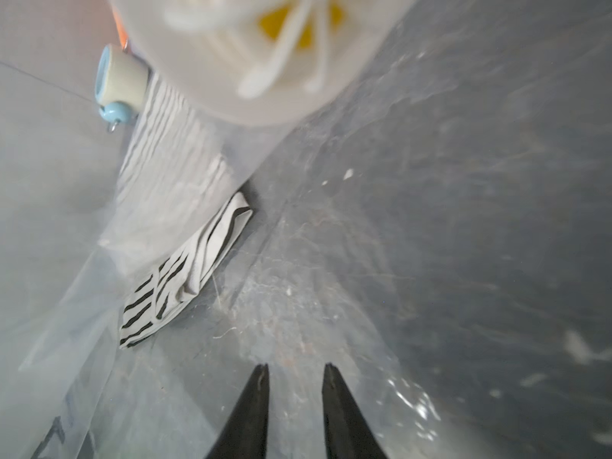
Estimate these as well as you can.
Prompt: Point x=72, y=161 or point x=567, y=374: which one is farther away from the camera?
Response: point x=72, y=161

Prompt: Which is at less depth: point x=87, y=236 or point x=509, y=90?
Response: point x=509, y=90

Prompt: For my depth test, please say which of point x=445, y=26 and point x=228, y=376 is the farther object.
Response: point x=228, y=376

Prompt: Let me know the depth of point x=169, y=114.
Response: 32.0 cm

